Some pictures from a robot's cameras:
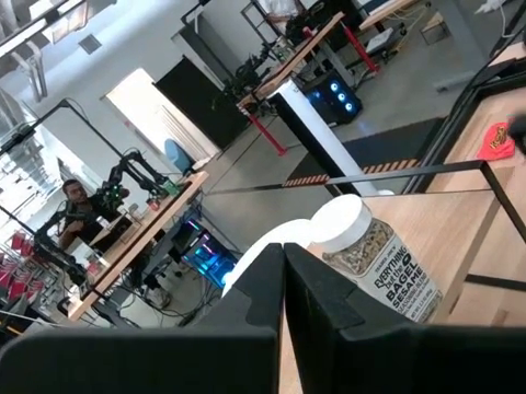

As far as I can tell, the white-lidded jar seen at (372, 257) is 0.2 metres from the camera.
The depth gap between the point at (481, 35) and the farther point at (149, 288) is 0.8 metres.
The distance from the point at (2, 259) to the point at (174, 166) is 2.3 metres.
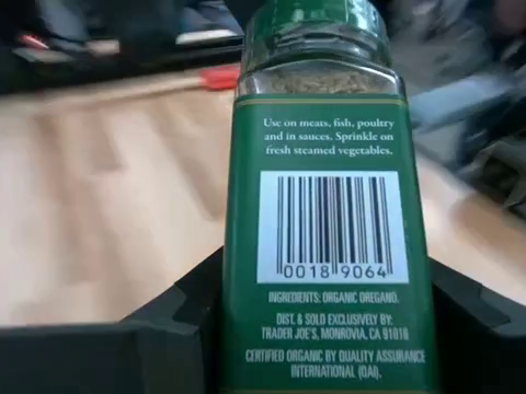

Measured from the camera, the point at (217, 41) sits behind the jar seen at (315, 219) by 0.5 metres.
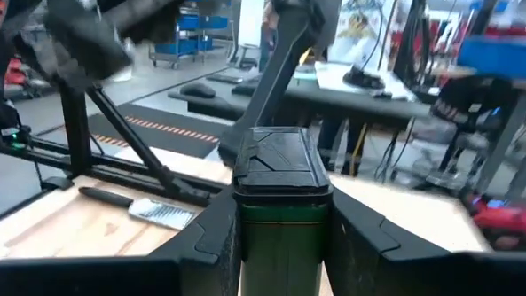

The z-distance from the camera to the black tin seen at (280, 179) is 0.1 metres.
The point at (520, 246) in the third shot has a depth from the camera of 1.6 metres.
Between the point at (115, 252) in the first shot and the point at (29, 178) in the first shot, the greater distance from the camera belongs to the point at (29, 178) in the first shot.
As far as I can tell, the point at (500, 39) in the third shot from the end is 2.6 metres from the camera.
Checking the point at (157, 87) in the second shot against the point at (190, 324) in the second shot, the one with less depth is the point at (190, 324) in the second shot.
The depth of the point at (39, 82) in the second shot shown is 0.5 metres.
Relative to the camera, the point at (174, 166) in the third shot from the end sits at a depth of 4.8 metres.
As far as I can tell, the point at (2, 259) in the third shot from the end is 3.0 metres from the camera.
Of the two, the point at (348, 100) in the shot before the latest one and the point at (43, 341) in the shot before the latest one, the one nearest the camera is the point at (43, 341) in the shot before the latest one.
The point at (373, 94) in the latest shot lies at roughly 0.9 metres from the camera.
